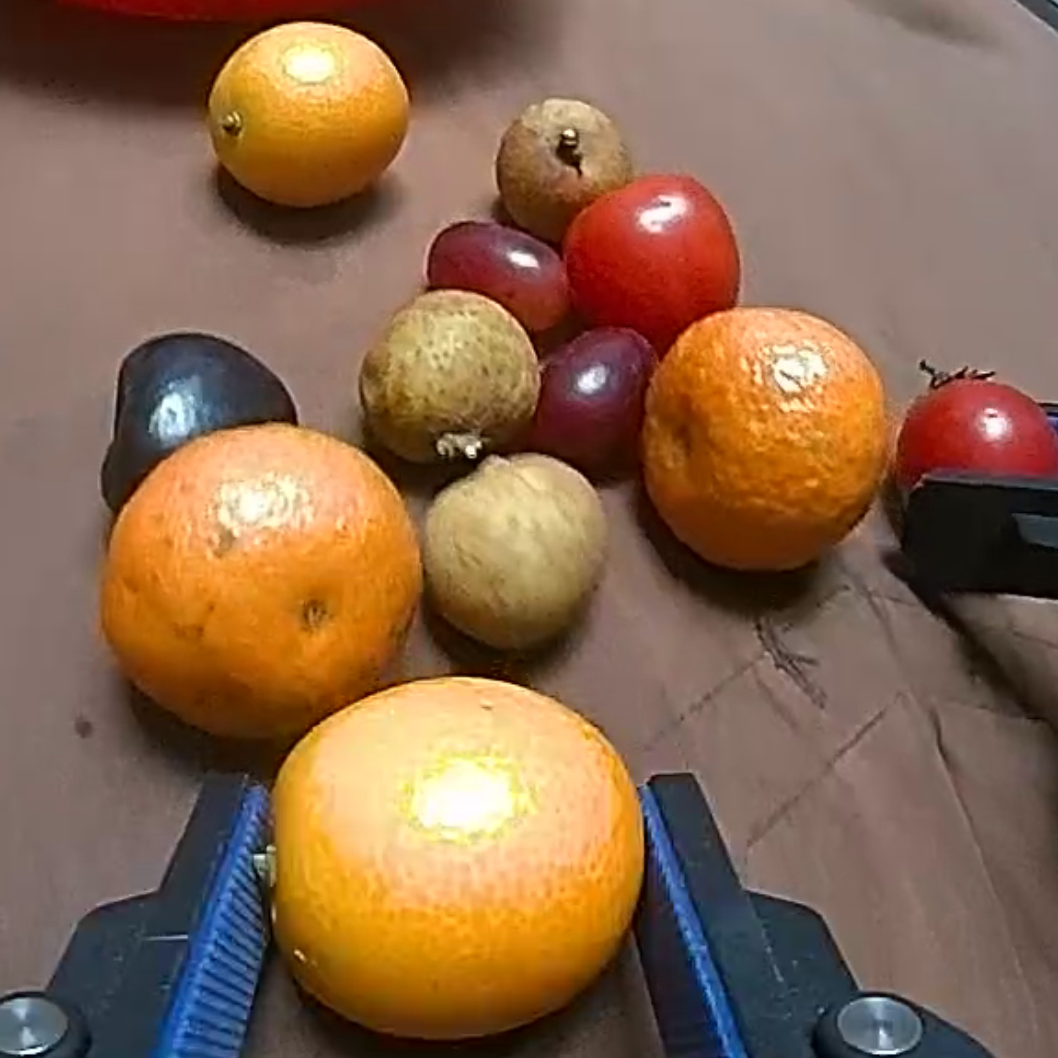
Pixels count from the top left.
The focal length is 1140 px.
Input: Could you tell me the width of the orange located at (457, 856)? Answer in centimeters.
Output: 3.6 cm
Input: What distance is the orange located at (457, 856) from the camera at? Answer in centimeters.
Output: 10.1 cm
